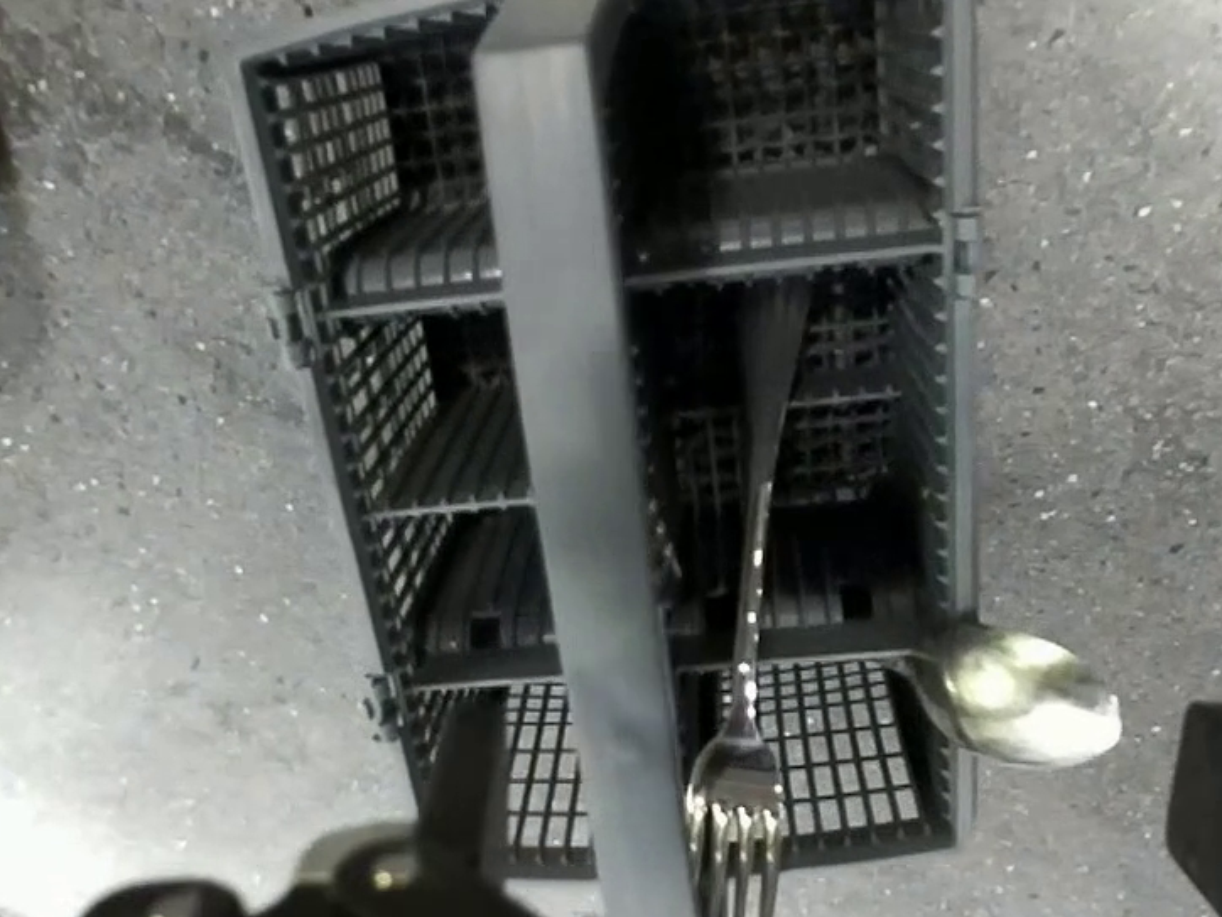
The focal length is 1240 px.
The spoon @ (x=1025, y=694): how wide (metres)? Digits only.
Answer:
0.030
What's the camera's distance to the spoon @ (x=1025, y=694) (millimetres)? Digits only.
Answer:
281
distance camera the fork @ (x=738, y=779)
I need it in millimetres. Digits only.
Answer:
293
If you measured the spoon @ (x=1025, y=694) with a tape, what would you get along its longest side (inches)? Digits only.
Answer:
2.2
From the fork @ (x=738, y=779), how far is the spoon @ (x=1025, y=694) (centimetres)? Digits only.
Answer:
6.8
